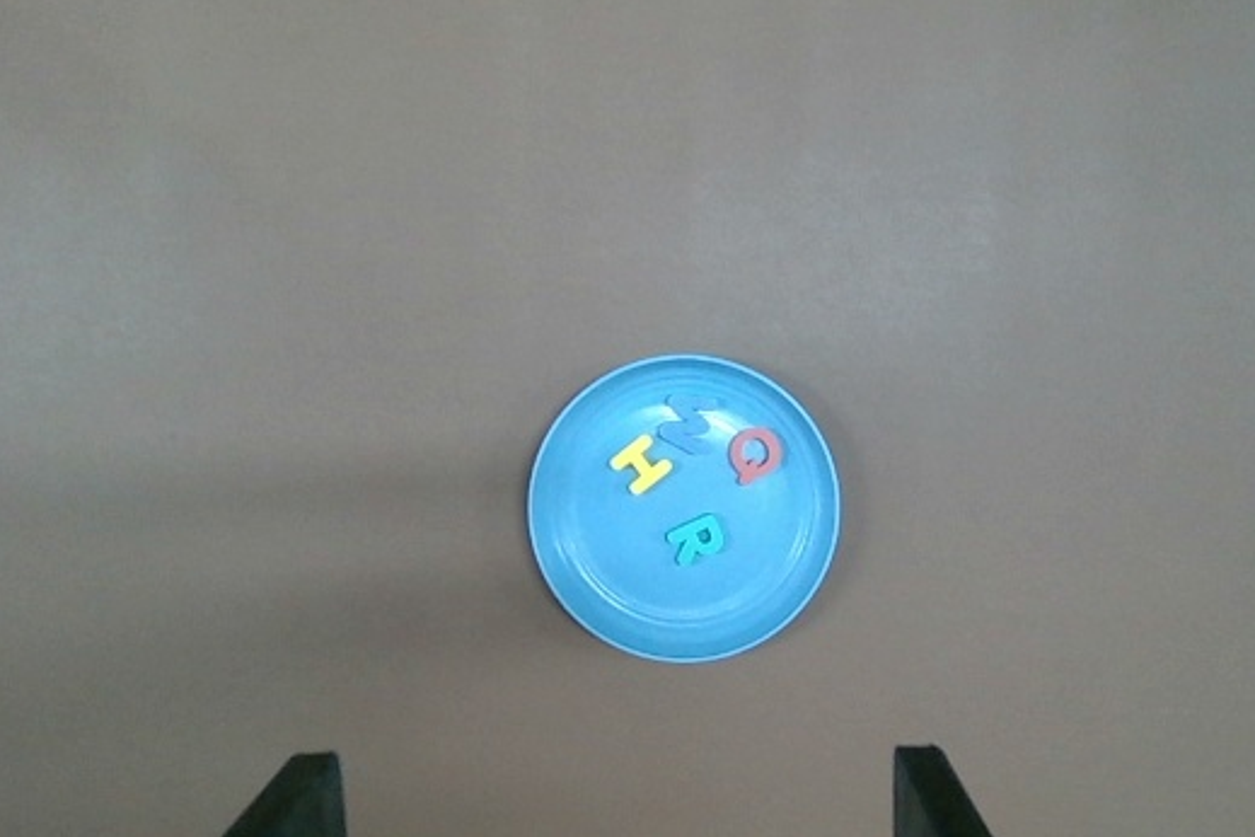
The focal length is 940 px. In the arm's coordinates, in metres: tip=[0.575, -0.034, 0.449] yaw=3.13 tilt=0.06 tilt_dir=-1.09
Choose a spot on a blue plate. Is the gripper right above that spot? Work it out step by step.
Blue plate: at (685, 482)
Going straight down, the gripper lands at: (678, 466)
Offset right in the picture ~ 0.004 m
Offset up in the picture ~ -0.011 m
Picture right, in the arm's axes = (cos(yaw), sin(yaw)) = (cos(3.13), sin(3.13)) = (-1.000, 0.012)
Picture up, in the arm's axes = (-sin(yaw), cos(yaw)) = (-0.012, -1.000)
Move = offset right * picture right + offset up * picture up = 0.004 * (-1.000, 0.012) + (-0.011) * (-0.012, -1.000) = (-0.004, 0.011) m
Target = tip + move = (0.575, -0.034) + (-0.004, 0.011) = (0.571, -0.023) m
Distance to move = sqrt((-0.004)**2 + 0.011**2) = 0.012 m
Lined up (within 0.02 m)? 0.012 < 0.02, so yes
